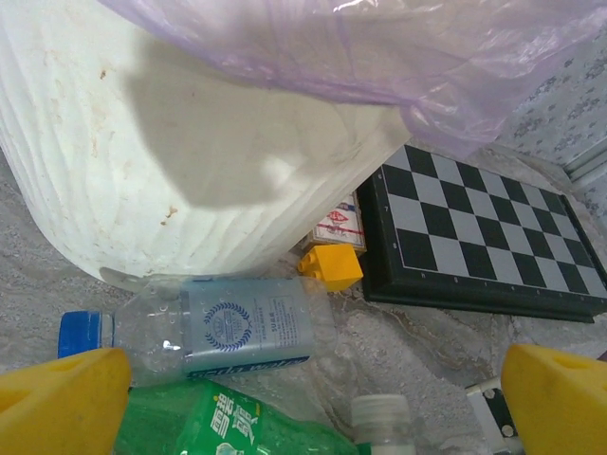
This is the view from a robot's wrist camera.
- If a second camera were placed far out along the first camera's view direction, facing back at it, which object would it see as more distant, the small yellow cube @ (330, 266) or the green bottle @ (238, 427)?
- the green bottle
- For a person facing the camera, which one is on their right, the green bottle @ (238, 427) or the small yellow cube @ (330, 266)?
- the green bottle
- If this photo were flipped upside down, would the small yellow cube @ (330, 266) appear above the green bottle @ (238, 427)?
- no
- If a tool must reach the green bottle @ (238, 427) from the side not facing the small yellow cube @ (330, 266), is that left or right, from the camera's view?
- left
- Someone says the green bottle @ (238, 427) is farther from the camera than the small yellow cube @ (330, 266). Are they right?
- no
